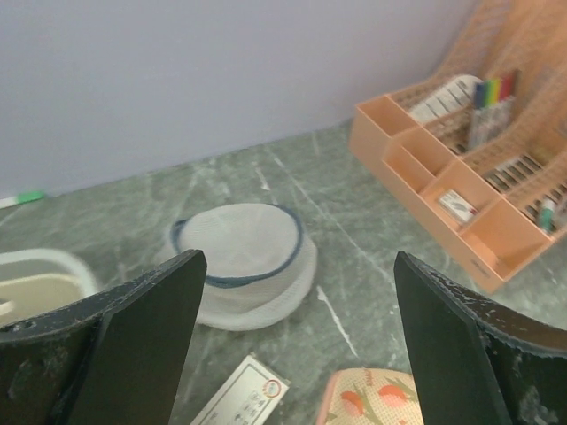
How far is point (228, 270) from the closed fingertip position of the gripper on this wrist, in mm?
312

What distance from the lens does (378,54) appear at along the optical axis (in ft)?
1.996

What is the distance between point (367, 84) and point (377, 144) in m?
0.134

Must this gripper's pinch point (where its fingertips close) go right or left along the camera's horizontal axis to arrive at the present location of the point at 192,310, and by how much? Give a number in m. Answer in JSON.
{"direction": "left", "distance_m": 0.039}

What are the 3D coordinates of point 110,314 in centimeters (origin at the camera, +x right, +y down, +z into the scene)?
(-3.8, 2.3, 8.7)

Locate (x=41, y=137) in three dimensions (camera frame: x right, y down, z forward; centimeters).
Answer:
(-30.2, -9.4, 50.1)

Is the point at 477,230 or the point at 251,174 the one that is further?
the point at 251,174

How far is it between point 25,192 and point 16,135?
97mm

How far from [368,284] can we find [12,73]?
479 mm

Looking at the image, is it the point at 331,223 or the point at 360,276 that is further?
the point at 331,223

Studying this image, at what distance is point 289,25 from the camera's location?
0.512m

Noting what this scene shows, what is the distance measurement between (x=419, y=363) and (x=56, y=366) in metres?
0.093

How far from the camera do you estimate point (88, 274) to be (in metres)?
0.282

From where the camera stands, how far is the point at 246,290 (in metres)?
0.426

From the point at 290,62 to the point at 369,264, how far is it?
0.311 metres

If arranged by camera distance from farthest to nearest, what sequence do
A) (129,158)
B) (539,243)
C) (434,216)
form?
(129,158)
(434,216)
(539,243)

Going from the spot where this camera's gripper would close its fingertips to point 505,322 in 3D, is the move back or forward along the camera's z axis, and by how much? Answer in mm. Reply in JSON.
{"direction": "back", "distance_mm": 73}

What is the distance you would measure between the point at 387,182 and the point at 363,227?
0.094 m

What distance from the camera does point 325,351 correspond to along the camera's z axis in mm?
446

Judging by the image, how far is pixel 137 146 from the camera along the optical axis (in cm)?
56.3

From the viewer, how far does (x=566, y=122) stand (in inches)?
23.78

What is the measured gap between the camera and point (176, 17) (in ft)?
1.486

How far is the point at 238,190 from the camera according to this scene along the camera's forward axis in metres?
0.585

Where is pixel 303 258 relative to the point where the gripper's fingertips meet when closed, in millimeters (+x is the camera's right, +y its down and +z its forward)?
(19, 39, 323)

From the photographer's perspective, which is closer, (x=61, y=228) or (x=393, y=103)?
(x=61, y=228)

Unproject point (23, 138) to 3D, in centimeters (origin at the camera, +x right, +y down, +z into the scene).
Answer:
(-31.8, -9.1, 49.3)

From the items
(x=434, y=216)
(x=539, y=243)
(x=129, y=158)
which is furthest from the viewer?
(x=129, y=158)
